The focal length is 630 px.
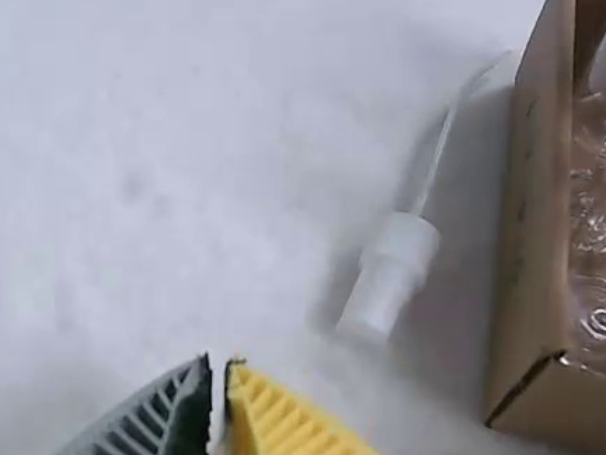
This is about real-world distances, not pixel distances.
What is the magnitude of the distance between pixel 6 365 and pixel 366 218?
0.126m

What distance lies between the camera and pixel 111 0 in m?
0.282

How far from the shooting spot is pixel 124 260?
0.688ft

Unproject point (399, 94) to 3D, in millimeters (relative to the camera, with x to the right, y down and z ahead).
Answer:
(37, -52, 253)

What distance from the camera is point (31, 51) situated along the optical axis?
0.265m

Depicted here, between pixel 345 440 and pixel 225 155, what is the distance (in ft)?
0.481

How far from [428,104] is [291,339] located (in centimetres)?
11.1

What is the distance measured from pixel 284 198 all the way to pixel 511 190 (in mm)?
77

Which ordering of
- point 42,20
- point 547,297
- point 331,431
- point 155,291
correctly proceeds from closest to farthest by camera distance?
point 331,431
point 547,297
point 155,291
point 42,20

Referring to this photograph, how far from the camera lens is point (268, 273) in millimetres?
208

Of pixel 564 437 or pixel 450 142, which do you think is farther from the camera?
pixel 450 142

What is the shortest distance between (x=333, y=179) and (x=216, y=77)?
69mm

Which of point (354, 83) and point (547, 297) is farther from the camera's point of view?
point (354, 83)

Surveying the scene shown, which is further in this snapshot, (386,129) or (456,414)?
(386,129)

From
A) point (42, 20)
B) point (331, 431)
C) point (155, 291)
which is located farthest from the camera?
point (42, 20)

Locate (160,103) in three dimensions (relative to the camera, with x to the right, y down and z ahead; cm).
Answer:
(-5.6, -4.9, 24.9)

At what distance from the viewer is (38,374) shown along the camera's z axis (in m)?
0.189

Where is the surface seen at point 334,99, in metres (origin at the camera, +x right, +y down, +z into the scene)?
(0.012, -0.050, 0.251)

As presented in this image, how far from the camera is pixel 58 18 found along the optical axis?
10.86 inches

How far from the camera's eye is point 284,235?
0.216 metres

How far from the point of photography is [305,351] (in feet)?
0.638

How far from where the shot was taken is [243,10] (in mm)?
280

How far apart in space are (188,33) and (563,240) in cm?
17.9
